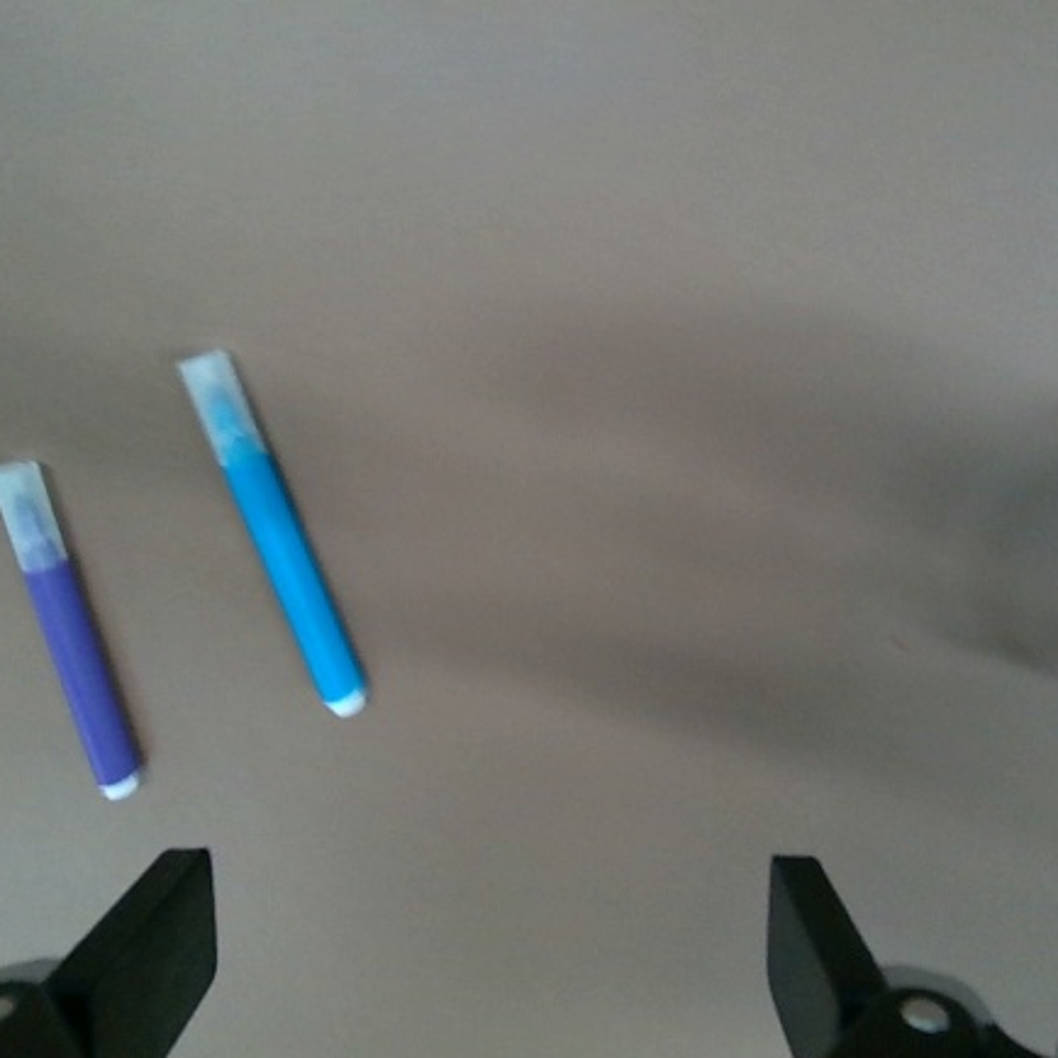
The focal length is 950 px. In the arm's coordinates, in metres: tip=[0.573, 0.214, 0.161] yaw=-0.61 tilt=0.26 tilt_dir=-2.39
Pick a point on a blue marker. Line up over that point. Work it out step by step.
Blue marker: pixel (213, 386)
Where the gripper would land: (553, 532)
Error right in the image ≈ -0.109 m
Error up in the image ≈ 0.051 m
Image right, in the arm's axes = (cos(yaw), sin(yaw)) = (cos(-0.61), sin(-0.61)) = (0.820, -0.573)
Image up, in the arm's axes = (-sin(yaw), cos(yaw)) = (0.573, 0.820)
Move = error right · image right + error up · image up = -0.109 · (0.820, -0.573) + 0.051 · (0.573, 0.820) = (-0.060, 0.104) m
Target = tip + move = (0.573, 0.214) + (-0.060, 0.104) = (0.513, 0.318) m
Distance to move = √((-0.060)² + 0.104²) = 0.120 m
Lined up before moving (within 0.02 m)? 0.120 ≥ 0.02, so no
